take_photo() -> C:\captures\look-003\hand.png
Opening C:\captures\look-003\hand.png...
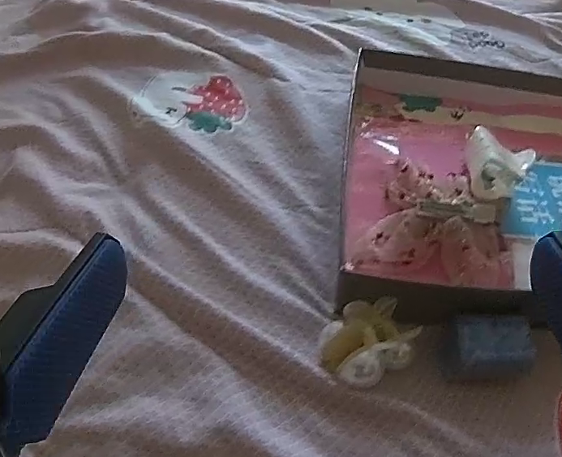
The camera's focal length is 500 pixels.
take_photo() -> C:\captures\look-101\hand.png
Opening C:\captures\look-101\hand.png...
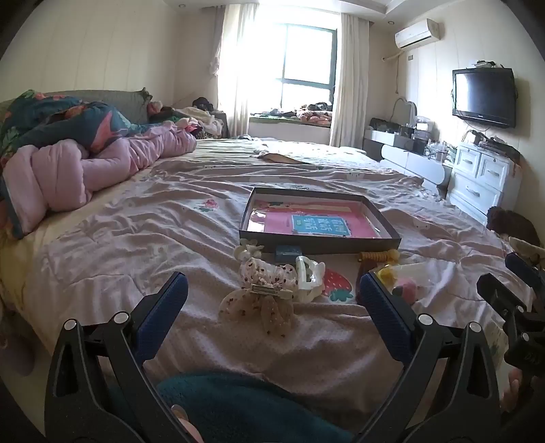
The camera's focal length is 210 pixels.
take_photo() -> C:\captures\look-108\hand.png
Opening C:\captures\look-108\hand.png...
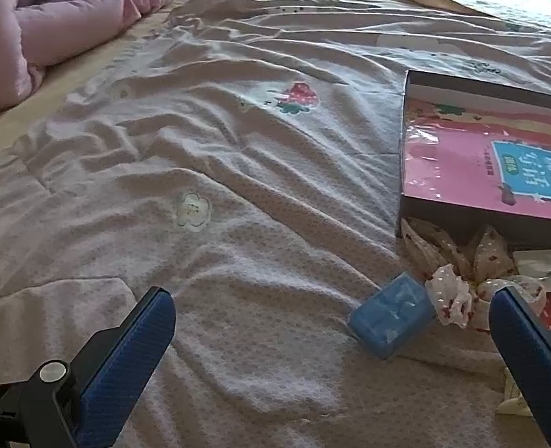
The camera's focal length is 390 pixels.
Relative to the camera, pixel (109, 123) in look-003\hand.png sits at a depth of 13.8 inches.
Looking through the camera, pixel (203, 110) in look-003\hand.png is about 14.3 inches away.
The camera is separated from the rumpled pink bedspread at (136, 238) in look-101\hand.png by 13.0 inches.
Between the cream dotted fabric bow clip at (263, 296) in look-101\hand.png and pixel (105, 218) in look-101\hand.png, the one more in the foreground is the cream dotted fabric bow clip at (263, 296) in look-101\hand.png.
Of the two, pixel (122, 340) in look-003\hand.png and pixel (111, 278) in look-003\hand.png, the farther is pixel (122, 340) in look-003\hand.png.
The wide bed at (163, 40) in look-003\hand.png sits 16.2 inches from the camera.
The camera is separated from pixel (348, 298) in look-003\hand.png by 9.8 inches.
